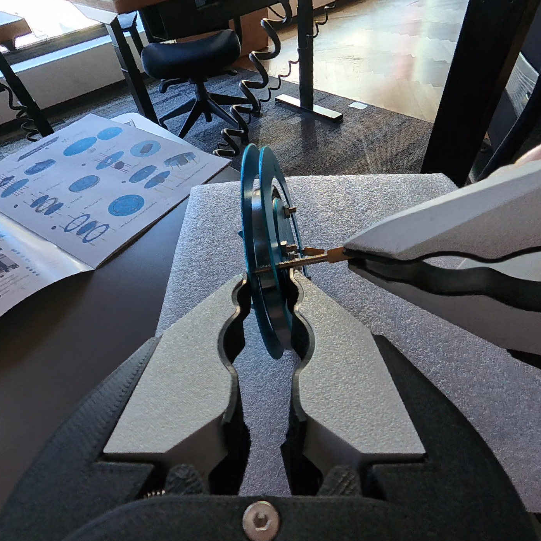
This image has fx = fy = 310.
the spot at pixel (177, 219) z distance from camera ... 13 inches
spatial distance the spot at pixel (177, 219) to the spot at pixel (101, 225) ... 3 inches
the spot at pixel (71, 338) distance from lens ... 9 inches
real distance the spot at pixel (68, 66) to the spot at pixel (343, 94) ... 84 inches
range to the spot at pixel (287, 484) ... 6 inches
depth separation the spot at pixel (2, 203) to the spot at pixel (68, 66) ... 89 inches
camera range to the spot at pixel (101, 225) ... 13 inches
depth of the spot at pixel (343, 94) ... 91 inches
